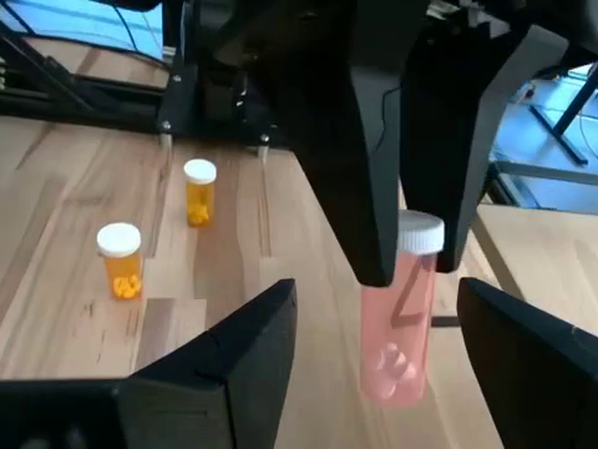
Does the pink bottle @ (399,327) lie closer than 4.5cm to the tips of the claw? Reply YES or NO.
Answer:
YES
